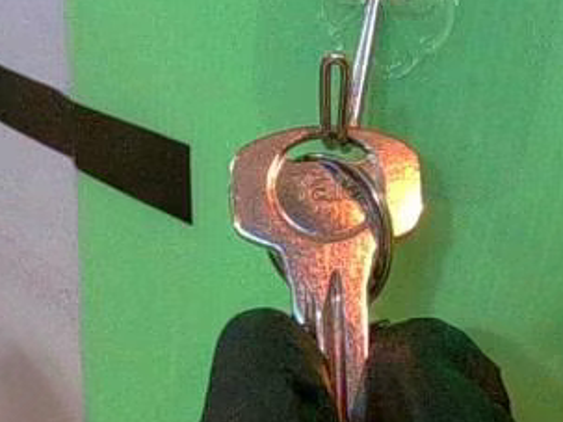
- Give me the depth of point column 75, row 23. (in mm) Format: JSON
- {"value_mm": 184}
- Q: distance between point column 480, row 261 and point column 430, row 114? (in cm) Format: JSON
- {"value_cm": 2.4}
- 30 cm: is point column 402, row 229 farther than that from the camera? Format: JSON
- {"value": false}
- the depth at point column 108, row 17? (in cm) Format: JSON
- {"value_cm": 17.4}
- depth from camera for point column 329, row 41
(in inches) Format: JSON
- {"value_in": 5.0}
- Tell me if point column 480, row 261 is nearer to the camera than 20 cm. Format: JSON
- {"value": true}
